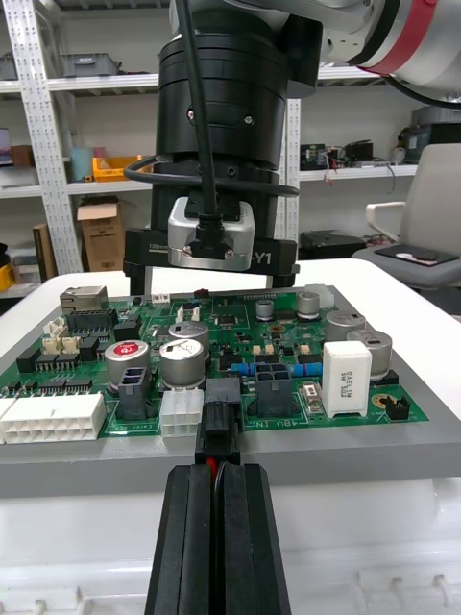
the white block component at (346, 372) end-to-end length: 0.025 m.
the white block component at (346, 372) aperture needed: 0.016 m.
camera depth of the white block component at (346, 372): 0.127 m.
